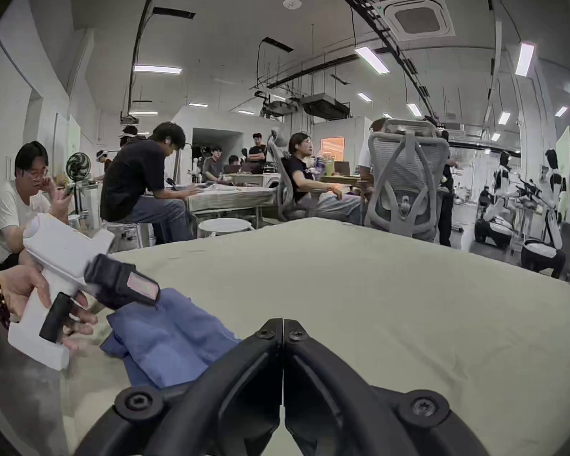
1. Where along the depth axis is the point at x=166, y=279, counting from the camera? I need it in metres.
0.422 m.
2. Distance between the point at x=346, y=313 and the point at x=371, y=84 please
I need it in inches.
297.4 in.
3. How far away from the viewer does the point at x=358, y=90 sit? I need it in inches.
226.0 in.
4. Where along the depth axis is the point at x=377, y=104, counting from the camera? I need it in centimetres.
575.0 cm.
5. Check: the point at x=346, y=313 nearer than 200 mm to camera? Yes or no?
No.
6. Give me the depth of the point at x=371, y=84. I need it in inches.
209.6 in.
